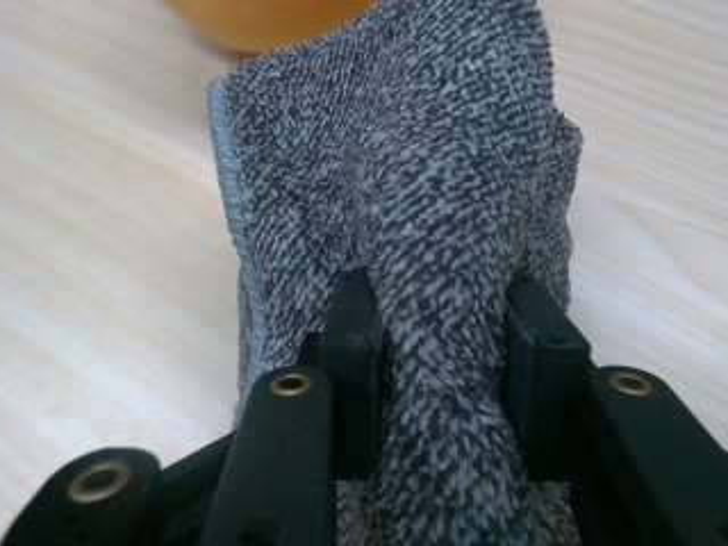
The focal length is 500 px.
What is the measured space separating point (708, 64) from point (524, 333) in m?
0.201

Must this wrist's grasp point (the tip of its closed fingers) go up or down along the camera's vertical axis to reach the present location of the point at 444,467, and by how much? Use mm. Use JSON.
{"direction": "down", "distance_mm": 22}

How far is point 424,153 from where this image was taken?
0.085 meters

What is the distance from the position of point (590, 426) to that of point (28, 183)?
227 mm

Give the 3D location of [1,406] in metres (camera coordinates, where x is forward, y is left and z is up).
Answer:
(0.172, 0.122, -0.045)

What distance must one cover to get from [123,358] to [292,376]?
127 millimetres

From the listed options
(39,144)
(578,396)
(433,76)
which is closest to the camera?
(578,396)

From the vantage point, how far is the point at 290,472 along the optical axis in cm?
5.4

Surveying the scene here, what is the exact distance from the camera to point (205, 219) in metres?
0.193

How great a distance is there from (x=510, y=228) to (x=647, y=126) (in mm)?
148

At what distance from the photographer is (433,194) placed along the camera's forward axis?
82 millimetres

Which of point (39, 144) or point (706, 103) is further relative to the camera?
point (39, 144)

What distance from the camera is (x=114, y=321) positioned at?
0.180 meters

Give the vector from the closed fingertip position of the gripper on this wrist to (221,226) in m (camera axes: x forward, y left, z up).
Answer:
(0.080, 0.069, 0.024)

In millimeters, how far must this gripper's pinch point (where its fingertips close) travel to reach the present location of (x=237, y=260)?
96

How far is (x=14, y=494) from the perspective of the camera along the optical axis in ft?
0.526

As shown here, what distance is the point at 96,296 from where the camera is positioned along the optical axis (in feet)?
0.605

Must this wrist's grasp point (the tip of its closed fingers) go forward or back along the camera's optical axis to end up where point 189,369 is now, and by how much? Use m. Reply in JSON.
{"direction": "forward", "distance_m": 0.059}

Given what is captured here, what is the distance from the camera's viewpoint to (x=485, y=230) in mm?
81

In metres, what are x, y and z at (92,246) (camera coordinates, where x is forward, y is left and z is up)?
(0.193, 0.103, 0.010)

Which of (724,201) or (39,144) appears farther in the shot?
(39,144)

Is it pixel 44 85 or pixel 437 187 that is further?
pixel 44 85

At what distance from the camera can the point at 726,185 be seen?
178 mm

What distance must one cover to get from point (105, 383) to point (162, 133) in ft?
0.341

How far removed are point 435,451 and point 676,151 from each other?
17.6 cm

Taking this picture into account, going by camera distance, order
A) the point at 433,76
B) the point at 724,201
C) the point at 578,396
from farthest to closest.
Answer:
the point at 724,201, the point at 433,76, the point at 578,396

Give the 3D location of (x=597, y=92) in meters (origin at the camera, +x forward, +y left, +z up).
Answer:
(0.200, -0.097, 0.075)
